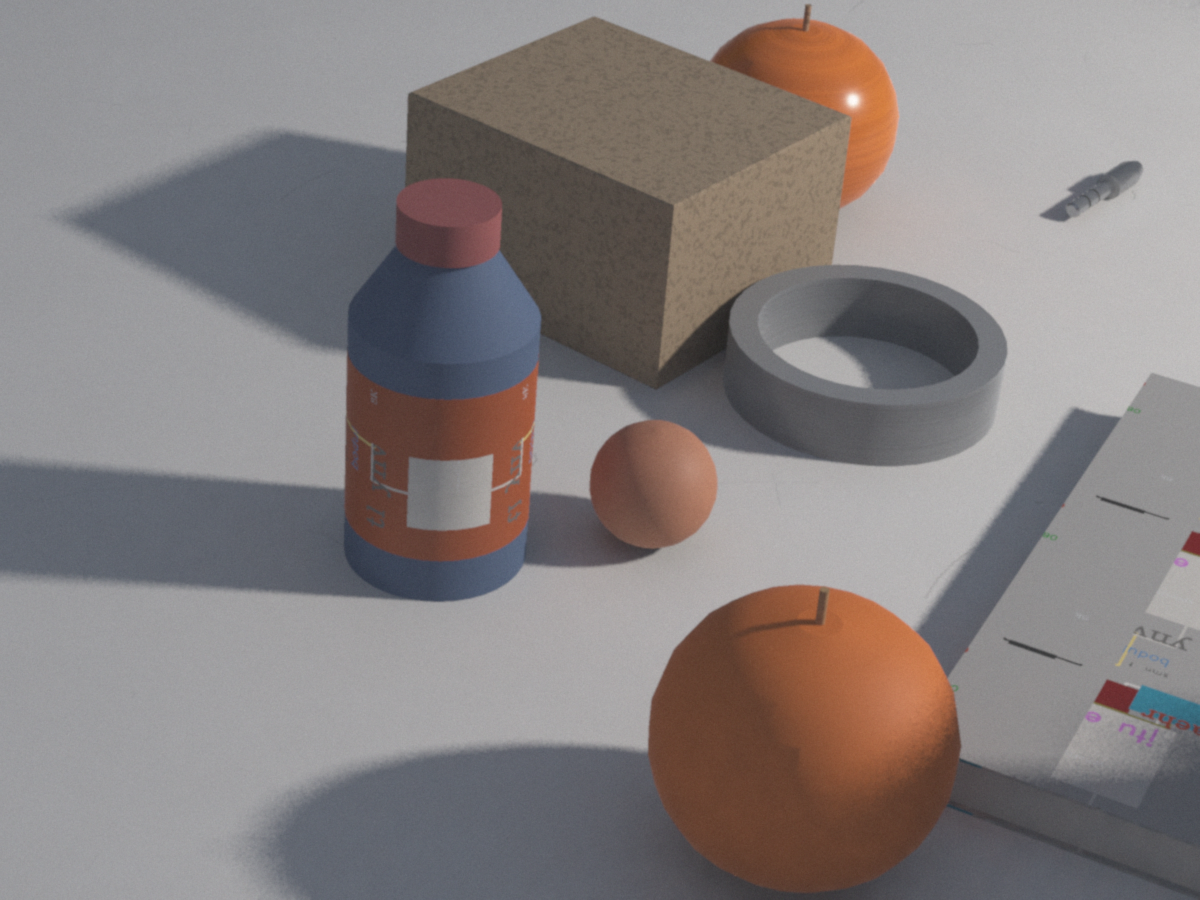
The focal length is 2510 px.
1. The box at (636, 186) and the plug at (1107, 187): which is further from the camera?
It's the plug.
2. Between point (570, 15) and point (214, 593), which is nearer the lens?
Point (214, 593) sits closer.
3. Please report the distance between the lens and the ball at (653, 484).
It's about 29.9 inches away.
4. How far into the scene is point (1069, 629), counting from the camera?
28.9 inches from the camera.
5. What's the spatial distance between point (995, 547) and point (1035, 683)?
It's about 3.7 inches.
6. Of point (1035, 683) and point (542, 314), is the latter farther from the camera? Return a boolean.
True
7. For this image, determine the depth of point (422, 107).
The depth is 34.8 inches.
